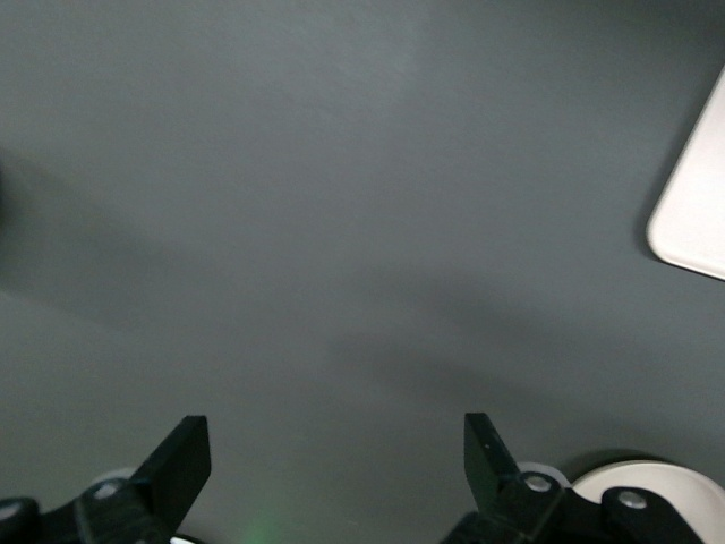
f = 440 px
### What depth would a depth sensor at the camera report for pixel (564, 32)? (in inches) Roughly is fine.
16 inches.

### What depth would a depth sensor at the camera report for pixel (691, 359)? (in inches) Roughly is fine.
18 inches.

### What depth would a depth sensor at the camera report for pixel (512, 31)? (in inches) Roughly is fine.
16 inches.

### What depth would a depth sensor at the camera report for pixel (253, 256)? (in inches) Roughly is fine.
19 inches.

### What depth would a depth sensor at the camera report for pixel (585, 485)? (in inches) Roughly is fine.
20 inches.

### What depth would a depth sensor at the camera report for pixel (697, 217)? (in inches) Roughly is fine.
17 inches.

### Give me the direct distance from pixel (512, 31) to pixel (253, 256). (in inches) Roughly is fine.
13 inches.

